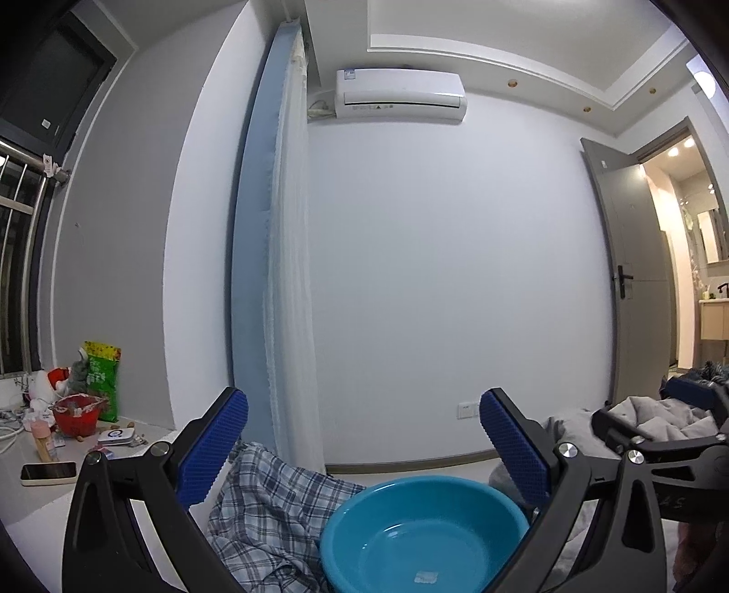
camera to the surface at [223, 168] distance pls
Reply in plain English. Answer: It's about 0.79 meters away.
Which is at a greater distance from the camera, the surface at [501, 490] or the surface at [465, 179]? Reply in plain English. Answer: That would be the surface at [465, 179].
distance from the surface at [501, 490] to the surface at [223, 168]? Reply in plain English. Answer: Looks like 1.21 meters.
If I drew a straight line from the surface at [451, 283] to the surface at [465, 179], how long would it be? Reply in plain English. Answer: They're about 0.63 meters apart.
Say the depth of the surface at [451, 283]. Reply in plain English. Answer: 1.42 meters, roughly.
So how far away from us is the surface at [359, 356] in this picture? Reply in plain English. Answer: The depth is 1.42 meters.
